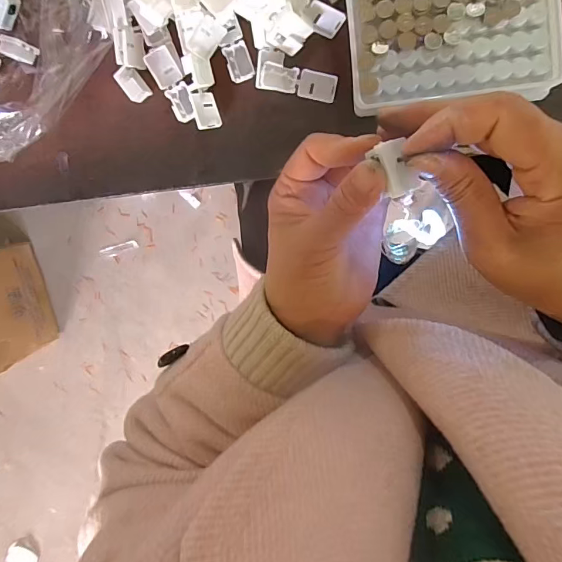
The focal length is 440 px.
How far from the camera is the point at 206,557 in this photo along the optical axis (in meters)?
0.21

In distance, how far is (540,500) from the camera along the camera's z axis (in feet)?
0.57

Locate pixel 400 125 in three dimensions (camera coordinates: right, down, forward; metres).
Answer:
(0.057, -0.076, 0.202)

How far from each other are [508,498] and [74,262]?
1.15 meters

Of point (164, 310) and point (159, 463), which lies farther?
point (164, 310)

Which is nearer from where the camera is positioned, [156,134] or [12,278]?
[156,134]

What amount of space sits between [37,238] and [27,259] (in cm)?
6.2

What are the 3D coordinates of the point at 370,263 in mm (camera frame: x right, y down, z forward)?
(54, -13, 268)

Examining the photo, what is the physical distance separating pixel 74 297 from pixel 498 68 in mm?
1146

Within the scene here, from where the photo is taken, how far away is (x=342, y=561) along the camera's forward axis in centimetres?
18.7

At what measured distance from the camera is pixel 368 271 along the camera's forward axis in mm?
268

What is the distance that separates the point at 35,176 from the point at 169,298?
0.82 m

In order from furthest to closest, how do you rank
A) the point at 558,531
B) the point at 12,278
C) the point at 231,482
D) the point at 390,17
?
the point at 12,278 > the point at 390,17 > the point at 231,482 > the point at 558,531

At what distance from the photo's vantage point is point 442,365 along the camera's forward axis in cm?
22.5

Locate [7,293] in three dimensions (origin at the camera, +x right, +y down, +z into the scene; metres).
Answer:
(-0.639, 0.020, 1.022)

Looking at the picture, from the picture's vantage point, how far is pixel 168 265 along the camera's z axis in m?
1.13

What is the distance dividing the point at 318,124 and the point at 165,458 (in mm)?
263

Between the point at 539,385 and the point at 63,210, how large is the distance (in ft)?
3.69

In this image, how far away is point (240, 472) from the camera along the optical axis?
23.3cm

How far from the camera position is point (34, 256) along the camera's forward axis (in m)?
1.14

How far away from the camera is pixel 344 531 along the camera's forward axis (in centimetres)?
19.5

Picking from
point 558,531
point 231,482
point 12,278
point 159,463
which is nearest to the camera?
point 558,531

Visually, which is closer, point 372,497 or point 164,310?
point 372,497
